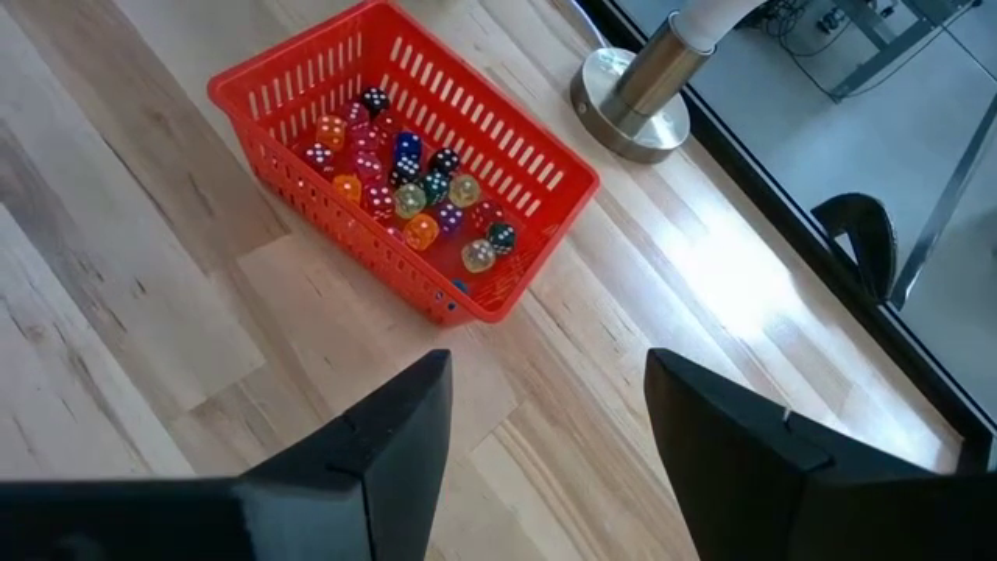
How far left or right of the fingertips is the dice at [421, 232]? Answer in cm. Left by 5.6 centimeters.
How far left or right of the fingertips is the orange die at [331, 133]? Answer in cm. Left by 10.4 centimeters.
How far left or right of the fingertips is the red basket at [368, 49]? Answer in cm. Left by 8.7 centimeters.
Is the dice at [421, 232] still farther away than 6.8 centimeters along the line the tool tip is pointing? Yes.
For this image, determine the depth of the red basket at [368, 49]. Answer in cm. Around 27.0 centimeters.
What's the remaining forward stroke to the orange die at [331, 133]? Answer in cm. Around 17.6 centimeters.
To aim straight at the orange die at [331, 133], how far up or down in the gripper frame should the gripper travel? Answer in cm. Up by 3.5 centimeters.
